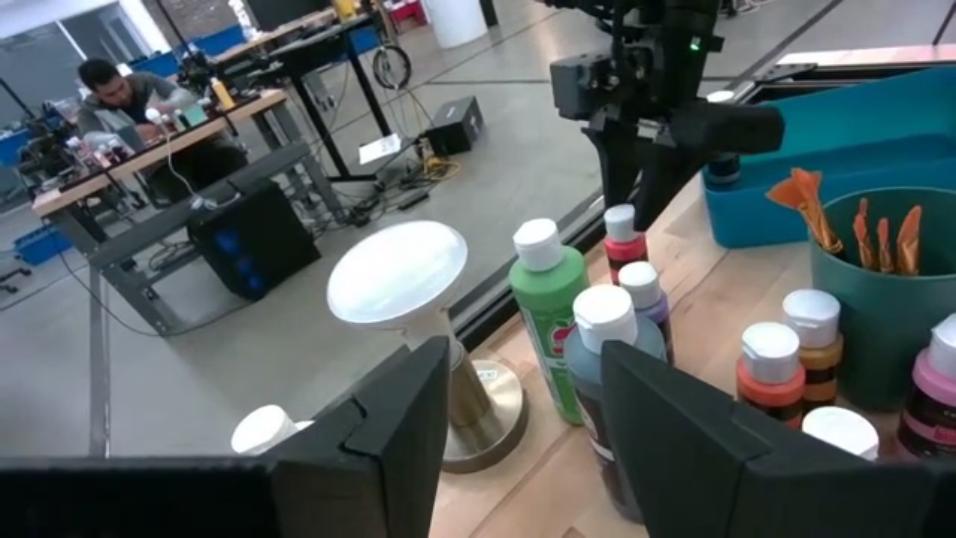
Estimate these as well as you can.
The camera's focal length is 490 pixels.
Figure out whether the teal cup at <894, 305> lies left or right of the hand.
I'd say right.
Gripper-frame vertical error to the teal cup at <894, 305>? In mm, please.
It's 44 mm down.
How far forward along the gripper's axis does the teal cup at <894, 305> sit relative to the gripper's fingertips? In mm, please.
130 mm ahead.
